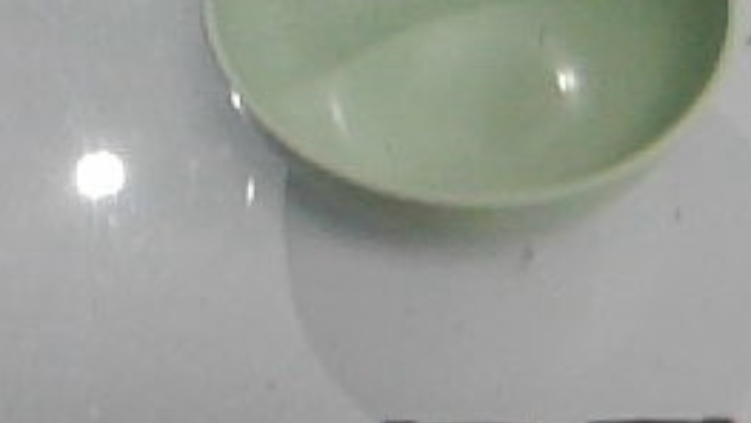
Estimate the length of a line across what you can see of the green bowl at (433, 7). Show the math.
Actual size ≈ 13.3 cm
Edge pixels: (204, 7), (729, 7)
Size in the image = 729 - 204 = 525 px
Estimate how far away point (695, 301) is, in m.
0.376
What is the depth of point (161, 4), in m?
0.419
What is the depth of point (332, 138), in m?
0.397
